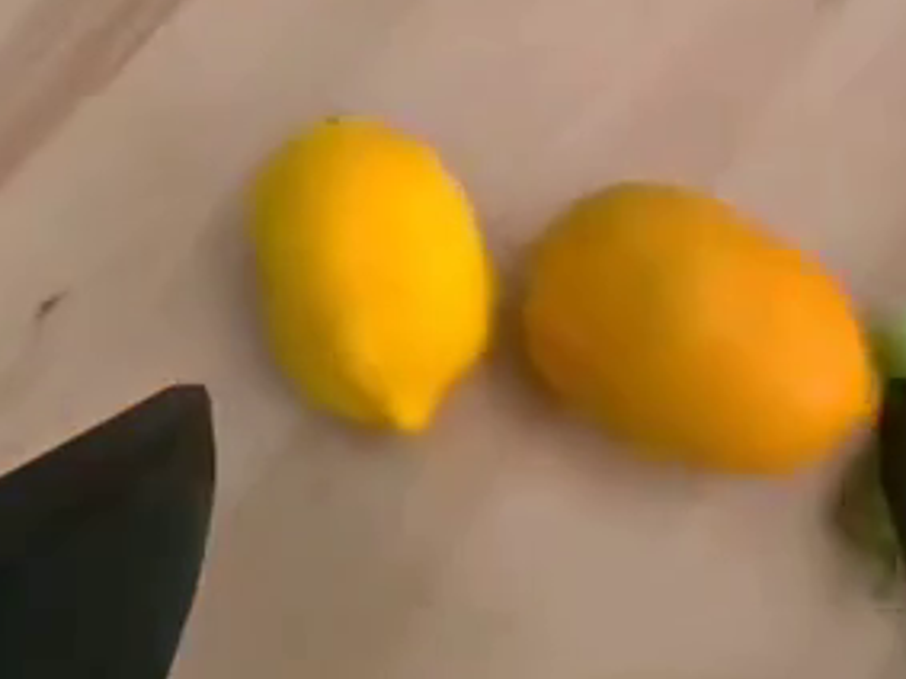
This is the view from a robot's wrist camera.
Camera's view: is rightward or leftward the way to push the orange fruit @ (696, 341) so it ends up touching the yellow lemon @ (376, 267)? Leftward.
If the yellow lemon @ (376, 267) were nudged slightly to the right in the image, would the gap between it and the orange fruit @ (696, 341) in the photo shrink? Yes.
